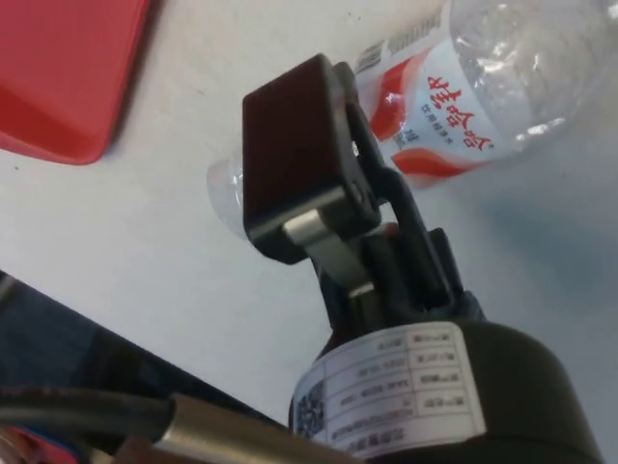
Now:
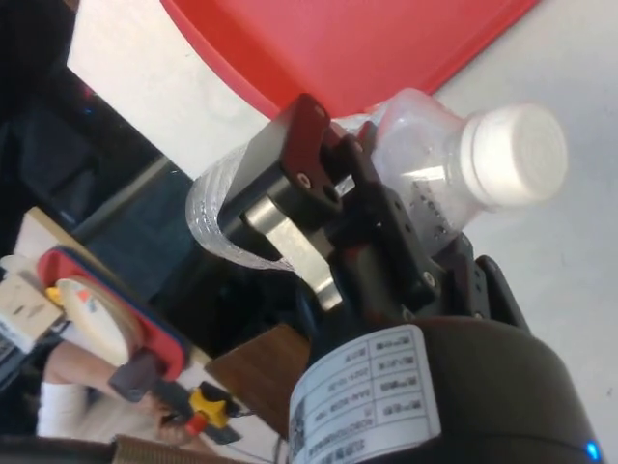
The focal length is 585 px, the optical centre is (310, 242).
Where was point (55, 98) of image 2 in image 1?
out of view
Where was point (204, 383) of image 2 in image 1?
out of view
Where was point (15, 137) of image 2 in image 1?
out of view
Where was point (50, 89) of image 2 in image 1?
out of view
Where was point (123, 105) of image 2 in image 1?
out of view
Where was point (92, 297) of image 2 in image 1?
out of view
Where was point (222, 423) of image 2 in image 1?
out of view
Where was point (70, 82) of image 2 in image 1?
out of view
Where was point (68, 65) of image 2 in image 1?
out of view
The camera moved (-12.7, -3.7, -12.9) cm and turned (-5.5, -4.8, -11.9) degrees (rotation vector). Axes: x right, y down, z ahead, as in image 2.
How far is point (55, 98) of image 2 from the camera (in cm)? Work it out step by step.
Match in image 1: out of view, so can't triangulate
Depth by eye: about 139.2 cm
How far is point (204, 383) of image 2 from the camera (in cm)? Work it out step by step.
Match in image 1: out of view, so can't triangulate
Depth by eye: about 128.7 cm
